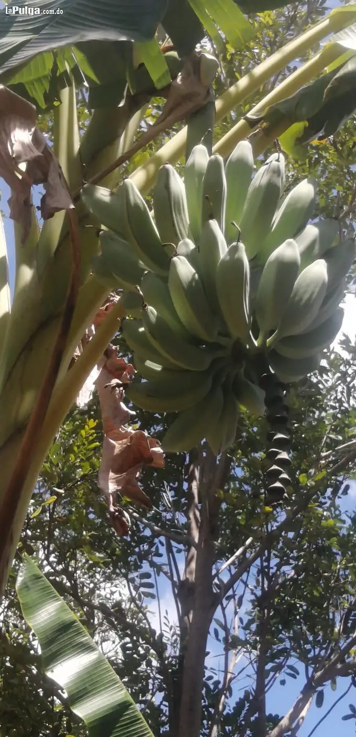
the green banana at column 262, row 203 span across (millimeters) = 38
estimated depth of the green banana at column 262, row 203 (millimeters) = 1098
